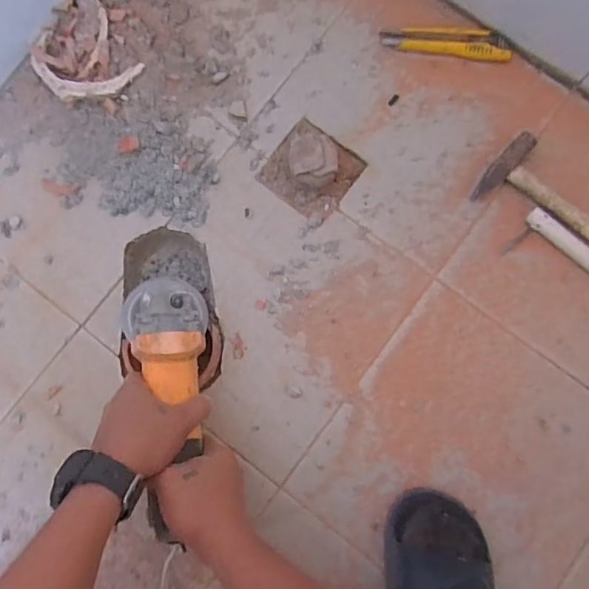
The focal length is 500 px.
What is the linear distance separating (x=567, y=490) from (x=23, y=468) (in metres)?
0.62

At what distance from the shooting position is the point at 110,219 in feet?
2.03

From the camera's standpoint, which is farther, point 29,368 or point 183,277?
point 183,277

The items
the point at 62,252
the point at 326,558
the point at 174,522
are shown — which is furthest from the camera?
the point at 62,252

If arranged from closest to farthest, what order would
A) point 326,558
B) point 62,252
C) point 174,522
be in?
point 174,522 → point 326,558 → point 62,252

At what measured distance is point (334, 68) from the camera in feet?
2.16

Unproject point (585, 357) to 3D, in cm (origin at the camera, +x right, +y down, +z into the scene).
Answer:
(34.2, 7.4, 59.0)

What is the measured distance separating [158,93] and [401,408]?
0.49 meters

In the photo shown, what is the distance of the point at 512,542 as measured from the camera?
0.56 m

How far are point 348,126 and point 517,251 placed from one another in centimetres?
26.2

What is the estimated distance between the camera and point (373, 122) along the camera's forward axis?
64.2 centimetres

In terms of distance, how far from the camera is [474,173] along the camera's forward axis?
626mm

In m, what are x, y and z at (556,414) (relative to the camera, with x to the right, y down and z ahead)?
(0.302, 0.138, 0.580)

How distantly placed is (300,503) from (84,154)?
499mm

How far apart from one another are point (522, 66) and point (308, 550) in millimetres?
660

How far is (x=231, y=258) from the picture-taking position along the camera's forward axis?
0.61 metres

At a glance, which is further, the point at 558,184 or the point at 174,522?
the point at 558,184

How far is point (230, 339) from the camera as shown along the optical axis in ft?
1.96

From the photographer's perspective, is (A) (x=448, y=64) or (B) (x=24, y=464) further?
(A) (x=448, y=64)

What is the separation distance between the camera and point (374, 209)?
2.038 ft

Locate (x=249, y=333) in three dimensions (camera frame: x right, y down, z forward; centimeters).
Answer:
(-5.3, 4.6, 59.6)

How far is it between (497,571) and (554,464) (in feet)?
0.44

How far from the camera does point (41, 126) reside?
65.0 cm
